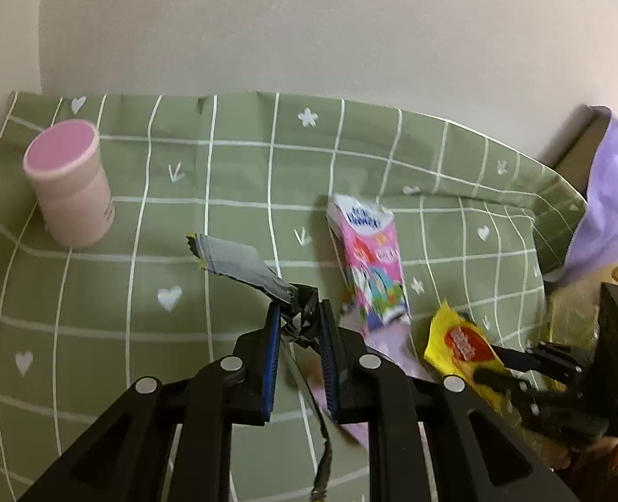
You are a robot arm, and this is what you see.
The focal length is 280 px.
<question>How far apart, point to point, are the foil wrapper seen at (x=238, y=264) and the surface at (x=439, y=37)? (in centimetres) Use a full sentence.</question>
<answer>As the crow flies, the foil wrapper seen at (x=238, y=264) to the surface at (x=439, y=37) is 21.7 cm.</answer>
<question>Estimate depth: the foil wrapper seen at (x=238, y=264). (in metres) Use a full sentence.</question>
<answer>The foil wrapper seen at (x=238, y=264) is at a depth of 0.102 m.</answer>
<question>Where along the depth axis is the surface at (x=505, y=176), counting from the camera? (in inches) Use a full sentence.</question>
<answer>Relative to the camera, the surface at (x=505, y=176) sits at a depth of 8.6 in.</answer>
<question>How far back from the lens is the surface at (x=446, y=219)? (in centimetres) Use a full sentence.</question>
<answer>The surface at (x=446, y=219) sits 24.5 cm from the camera.</answer>
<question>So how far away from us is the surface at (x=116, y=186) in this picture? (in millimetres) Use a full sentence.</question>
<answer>The camera sees the surface at (x=116, y=186) at a depth of 162 mm.</answer>
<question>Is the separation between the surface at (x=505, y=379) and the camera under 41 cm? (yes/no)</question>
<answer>Yes.</answer>
